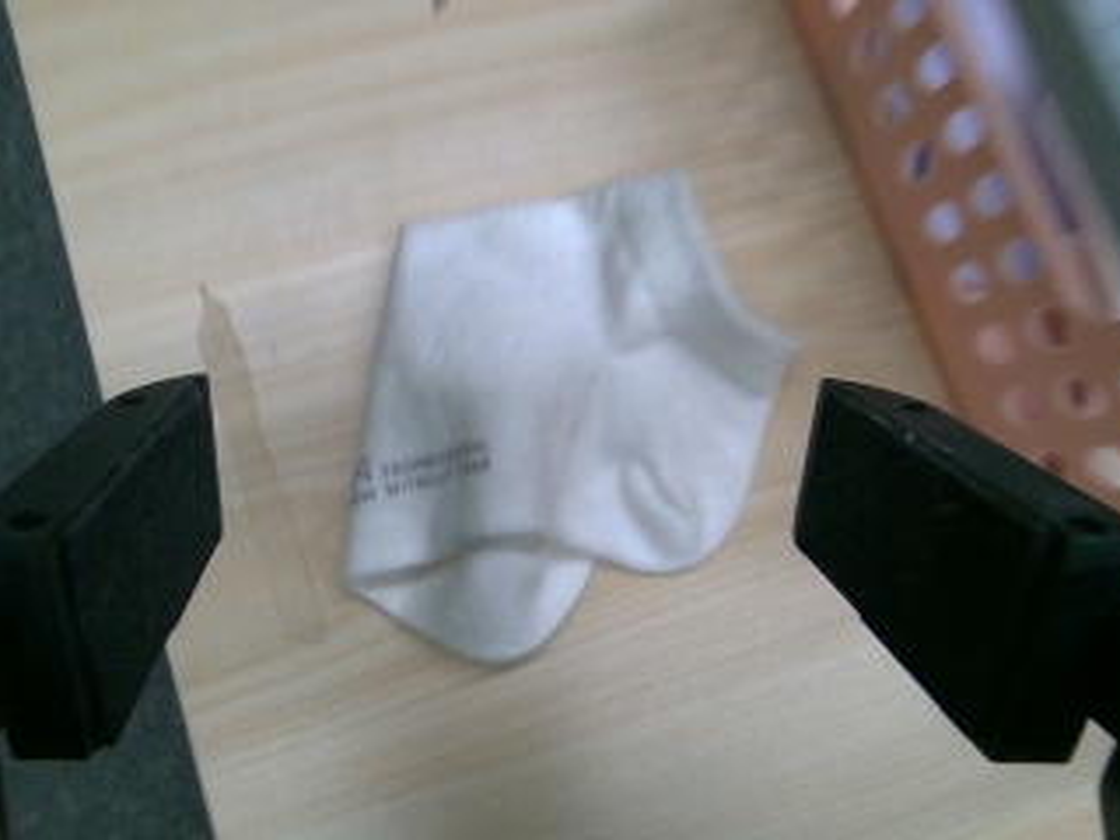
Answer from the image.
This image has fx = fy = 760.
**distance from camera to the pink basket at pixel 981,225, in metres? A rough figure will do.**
Roughly 0.16 metres from the viewpoint.

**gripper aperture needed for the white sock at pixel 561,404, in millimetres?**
Best guess: 100 millimetres.

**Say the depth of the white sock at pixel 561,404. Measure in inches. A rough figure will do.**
Roughly 7 inches.

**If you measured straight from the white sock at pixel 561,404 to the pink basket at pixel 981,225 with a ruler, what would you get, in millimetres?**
Looks like 98 millimetres.

